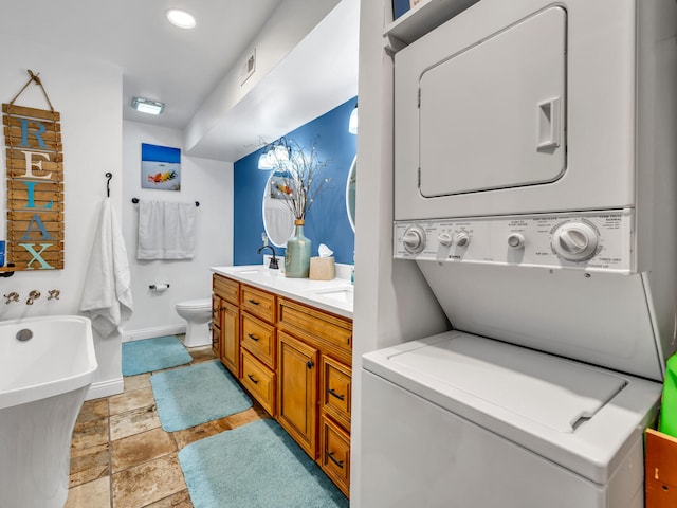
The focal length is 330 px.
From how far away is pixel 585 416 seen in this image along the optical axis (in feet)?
2.13

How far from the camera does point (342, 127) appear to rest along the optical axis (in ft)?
8.48

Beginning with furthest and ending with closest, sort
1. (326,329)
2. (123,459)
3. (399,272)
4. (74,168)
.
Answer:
(74,168), (123,459), (326,329), (399,272)

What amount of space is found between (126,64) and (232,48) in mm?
923

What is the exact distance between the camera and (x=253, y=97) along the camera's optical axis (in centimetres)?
241

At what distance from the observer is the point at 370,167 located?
1.09m

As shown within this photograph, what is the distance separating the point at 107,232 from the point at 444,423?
271cm

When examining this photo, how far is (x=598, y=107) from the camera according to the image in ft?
2.02

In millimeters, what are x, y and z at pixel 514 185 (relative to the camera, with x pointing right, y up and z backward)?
(402, 156, -746)

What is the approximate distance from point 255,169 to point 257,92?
1.63m

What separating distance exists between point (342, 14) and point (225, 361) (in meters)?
2.70

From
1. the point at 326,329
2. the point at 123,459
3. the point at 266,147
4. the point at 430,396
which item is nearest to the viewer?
the point at 430,396

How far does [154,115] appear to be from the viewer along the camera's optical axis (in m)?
3.57

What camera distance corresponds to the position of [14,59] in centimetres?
226

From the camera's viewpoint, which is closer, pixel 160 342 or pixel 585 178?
pixel 585 178

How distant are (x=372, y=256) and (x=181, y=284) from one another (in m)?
3.71

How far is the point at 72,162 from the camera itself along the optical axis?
244 cm

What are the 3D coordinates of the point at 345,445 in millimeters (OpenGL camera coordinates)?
(30, -840, -1438)

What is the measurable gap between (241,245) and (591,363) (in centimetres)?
388

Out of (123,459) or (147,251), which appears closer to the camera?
(123,459)

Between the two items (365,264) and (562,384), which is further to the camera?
(365,264)

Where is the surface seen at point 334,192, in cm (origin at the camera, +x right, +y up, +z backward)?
(-3, 50, -266)

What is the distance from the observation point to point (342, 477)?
1474 mm
